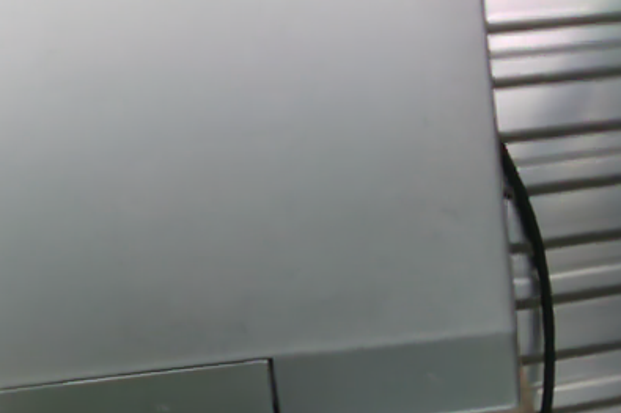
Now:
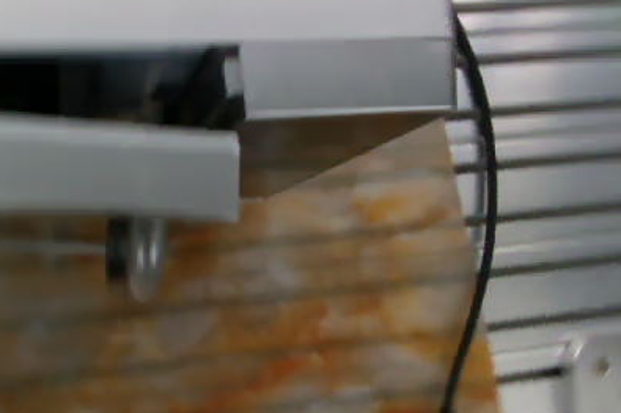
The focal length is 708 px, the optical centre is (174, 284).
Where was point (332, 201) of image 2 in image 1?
hidden
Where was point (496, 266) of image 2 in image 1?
[558, 404]
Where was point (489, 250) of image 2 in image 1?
[549, 390]
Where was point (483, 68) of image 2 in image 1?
[531, 192]
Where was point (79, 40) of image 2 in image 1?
[93, 376]
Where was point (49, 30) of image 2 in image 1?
[60, 370]
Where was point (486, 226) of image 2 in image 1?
[546, 362]
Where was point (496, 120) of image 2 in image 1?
[549, 246]
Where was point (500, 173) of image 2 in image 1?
[557, 303]
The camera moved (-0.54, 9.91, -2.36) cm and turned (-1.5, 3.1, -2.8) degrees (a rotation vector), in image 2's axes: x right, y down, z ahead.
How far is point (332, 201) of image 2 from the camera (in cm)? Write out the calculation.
Match in image 1: hidden, so can't triangulate
Depth ≈ 52.9 cm
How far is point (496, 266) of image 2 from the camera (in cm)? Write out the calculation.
Match in image 1: (558, 404)
Lens distortion: small
With the camera's turn undone = (558, 404) rotated by (1.5, -3.1, 2.8) degrees = (503, 399)
Disparity in y = 399 − 266 = 133 px
Pixels from centre = 399 − 284 = 115 px
Depth = (focal length × move down − pixels from centre × move ahead) / disparity = (708 × 9.91 − 115 × (-2.36)) / 133 = (7016.28 − (-271.4)) / 133 = 7287.68 / 133 = 54.8 cm
